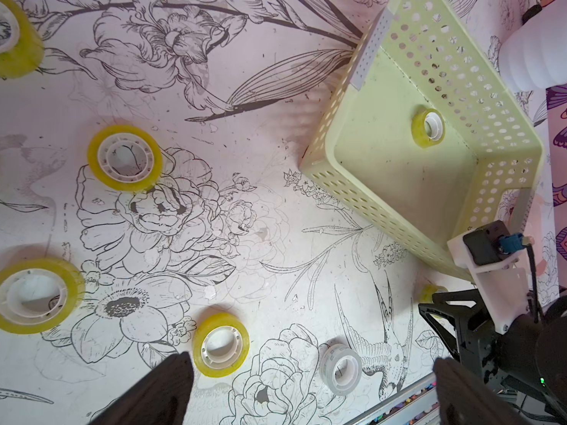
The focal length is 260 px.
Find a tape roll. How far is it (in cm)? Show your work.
Pixel: (35, 291)
Endpoints: (25, 261), (43, 330)
Size in the image = sqrt((43 - 25)**2 + (330 - 261)**2) = 71 px
True size ~ 4.6 cm
Depth = focal length * true size / size in the image = 260 * 4.6 / 71 = 16.8 cm
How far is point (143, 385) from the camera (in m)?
0.074
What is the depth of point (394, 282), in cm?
33.9
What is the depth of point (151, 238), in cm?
21.8
